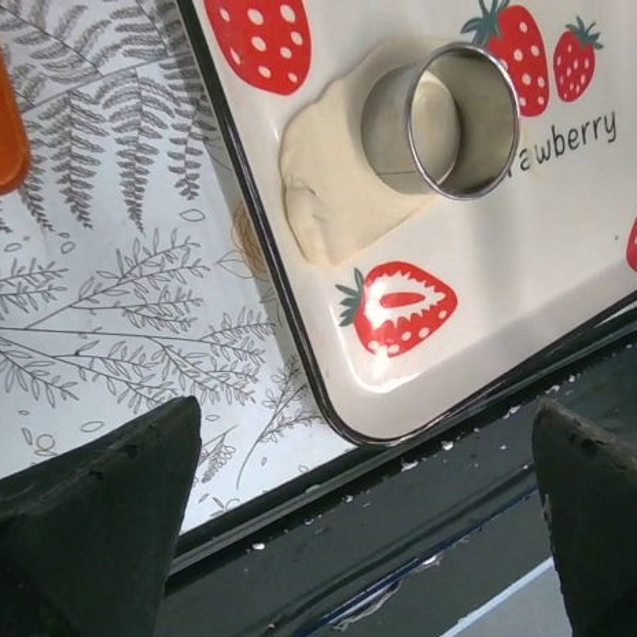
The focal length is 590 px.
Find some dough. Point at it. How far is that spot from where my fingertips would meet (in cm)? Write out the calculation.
Where the fingertips would meet: pixel (360, 410), depth ≈ 14.9 cm
Dough: pixel (343, 206), depth ≈ 25.4 cm
Ahead = object depth - fingertip depth = 25.4 - 14.9 = 10.5 cm
Right of the fingertips ≈ -0.9 cm
Down from the fingertips ≈ -7.4 cm
Total distance = √(ahead² + right² + down²) = √(10.5² + (-0.9)² + (-7.4)²) = 12.9 cm
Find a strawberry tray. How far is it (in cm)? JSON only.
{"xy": [497, 278], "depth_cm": 31.6}
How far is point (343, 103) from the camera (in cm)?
24.7
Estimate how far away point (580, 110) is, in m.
0.32
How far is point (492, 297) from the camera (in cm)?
31.7
